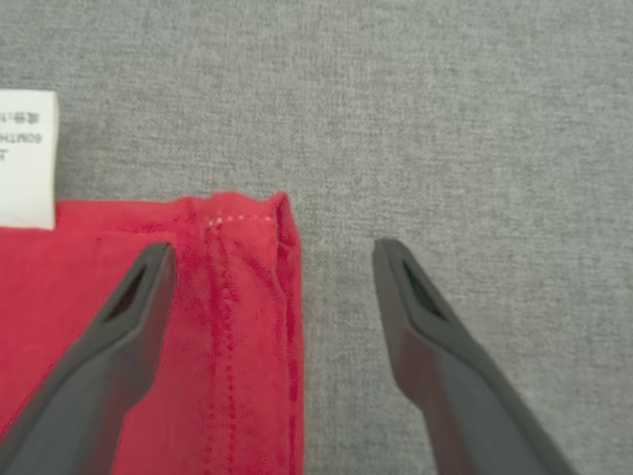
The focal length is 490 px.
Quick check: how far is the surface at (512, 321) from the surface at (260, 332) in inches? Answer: That's roughly 2.5 in.
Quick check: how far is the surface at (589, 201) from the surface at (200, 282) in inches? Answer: That's roughly 4.2 in.
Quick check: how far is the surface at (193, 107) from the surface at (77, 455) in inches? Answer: That's roughly 3.8 in.
